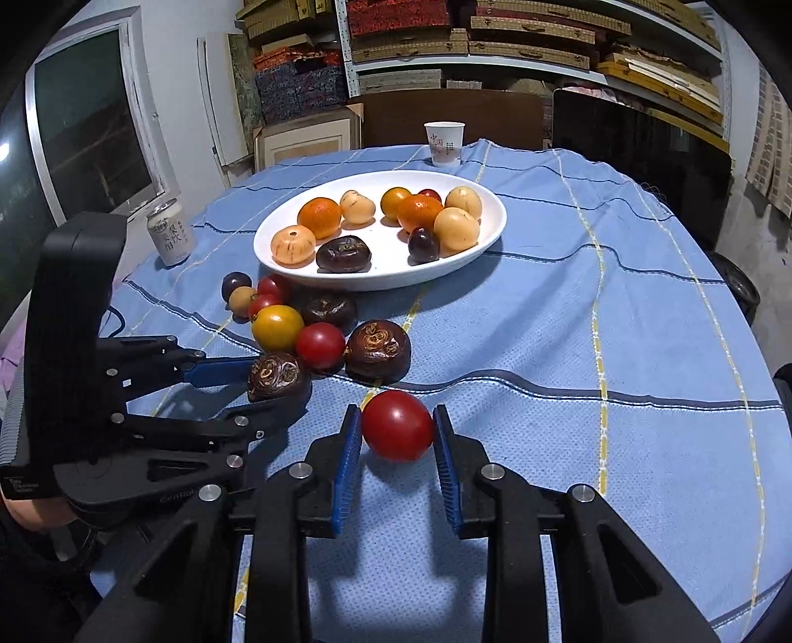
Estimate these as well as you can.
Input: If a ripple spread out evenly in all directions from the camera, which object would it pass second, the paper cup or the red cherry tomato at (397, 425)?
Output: The paper cup
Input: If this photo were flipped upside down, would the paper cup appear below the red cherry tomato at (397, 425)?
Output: Yes
